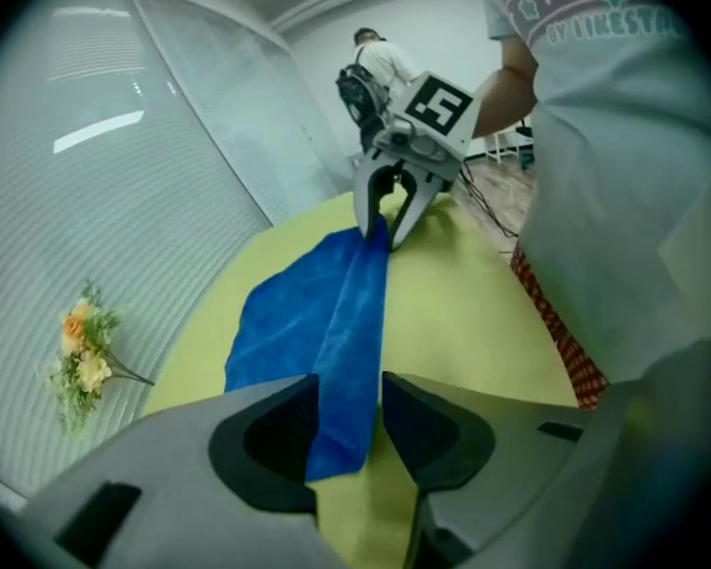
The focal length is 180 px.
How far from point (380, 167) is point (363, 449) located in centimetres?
26.3

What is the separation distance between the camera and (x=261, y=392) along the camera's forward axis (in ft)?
0.221

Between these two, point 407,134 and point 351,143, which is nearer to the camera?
point 407,134

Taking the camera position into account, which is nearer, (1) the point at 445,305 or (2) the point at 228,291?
(1) the point at 445,305

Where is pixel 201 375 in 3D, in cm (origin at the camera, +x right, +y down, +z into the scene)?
(-22.1, 13.3, 20.4)

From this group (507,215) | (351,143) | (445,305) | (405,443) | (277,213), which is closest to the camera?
(405,443)

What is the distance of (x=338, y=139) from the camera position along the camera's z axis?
2022 millimetres

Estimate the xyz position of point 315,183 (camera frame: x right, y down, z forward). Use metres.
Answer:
(-0.297, -0.762, 1.276)

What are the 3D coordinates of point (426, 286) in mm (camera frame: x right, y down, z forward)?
(66, 2, 167)

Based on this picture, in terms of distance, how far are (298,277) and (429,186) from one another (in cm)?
21.0

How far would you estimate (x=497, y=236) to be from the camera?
1191 millimetres

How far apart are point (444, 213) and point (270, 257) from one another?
0.354 metres

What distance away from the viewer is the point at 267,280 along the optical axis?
0.298 m

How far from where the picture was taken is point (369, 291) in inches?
7.07

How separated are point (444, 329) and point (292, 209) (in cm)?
98.9

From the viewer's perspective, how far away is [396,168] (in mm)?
196

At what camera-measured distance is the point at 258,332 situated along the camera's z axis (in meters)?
0.212

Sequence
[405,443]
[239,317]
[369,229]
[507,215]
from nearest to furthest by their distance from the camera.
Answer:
[405,443], [369,229], [239,317], [507,215]

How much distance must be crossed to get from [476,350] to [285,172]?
116.5 centimetres

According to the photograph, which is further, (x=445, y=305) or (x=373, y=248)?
(x=373, y=248)

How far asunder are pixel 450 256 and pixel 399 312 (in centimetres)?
8.3

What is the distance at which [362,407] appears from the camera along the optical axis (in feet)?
0.340

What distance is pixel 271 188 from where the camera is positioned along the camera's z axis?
77.9 cm
